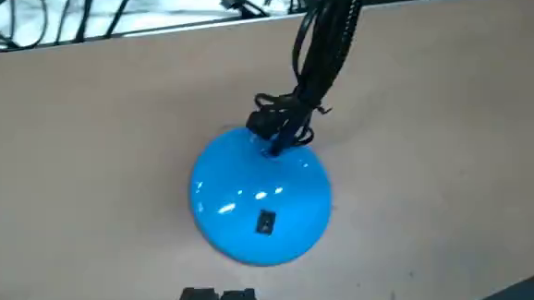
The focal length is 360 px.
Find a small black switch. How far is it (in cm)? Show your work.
Position in the image: (264, 222)
Endpoints: (263, 233), (268, 211)
Size in pixels = √((268 - 263)² + (233 - 211)²) = 23 px
True size ≈ 2.0 cm
Distance from the camera = focal length × true size / size in pixels = 360 × 2.0 / 23 = 31.3 cm
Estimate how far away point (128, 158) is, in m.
0.34
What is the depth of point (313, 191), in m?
0.35
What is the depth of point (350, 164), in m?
0.38
